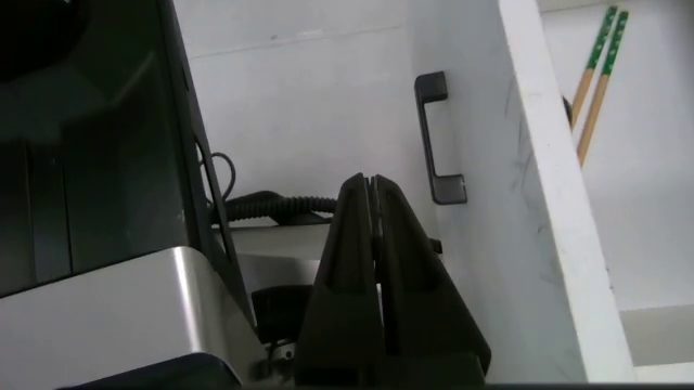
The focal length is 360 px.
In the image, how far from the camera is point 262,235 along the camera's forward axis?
1.654 feet

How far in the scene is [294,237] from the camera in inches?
19.44

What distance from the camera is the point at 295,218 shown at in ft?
1.662

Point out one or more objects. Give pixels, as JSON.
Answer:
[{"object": "chopsticks", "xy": [602, 81]}]
